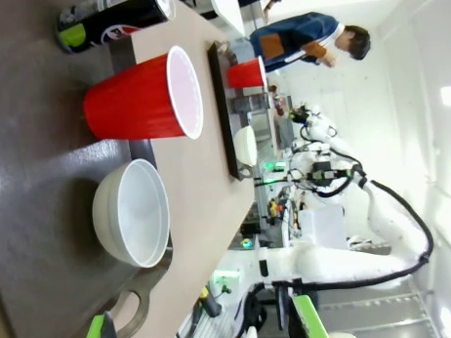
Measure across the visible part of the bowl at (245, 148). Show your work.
True span ≈ 10.9 cm
Edge pixels: (242, 128), (248, 165)
Apparent span = √((248 − 242)² + (165 − 128)²) = 37 px
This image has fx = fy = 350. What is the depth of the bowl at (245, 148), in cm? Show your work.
Depth = focal length × true span / apparent span = 350 × 10.9 / 37 = 103.1 cm
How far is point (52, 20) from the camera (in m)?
0.319
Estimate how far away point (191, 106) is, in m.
0.371
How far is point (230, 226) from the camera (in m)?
0.920
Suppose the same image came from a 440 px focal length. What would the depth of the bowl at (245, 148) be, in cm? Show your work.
Depth = focal length × true span / apparent span = 440 × 10.9 / 37 = 129.6 cm
